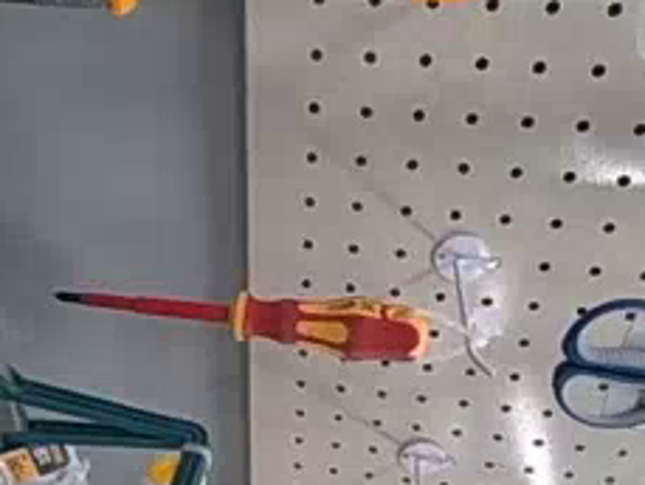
| range to the spot at pixel (235, 212) | 41.8 centimetres |
| distance camera to the spot at pixel (519, 139) | 34.7 centimetres |
| the spot at pixel (446, 125) observed depth | 34.7 centimetres |
| line length the spot at pixel (252, 379) to the spot at pixel (609, 29) | 31.3 centimetres |
| depth of the spot at pixel (418, 94) | 34.0 centimetres |
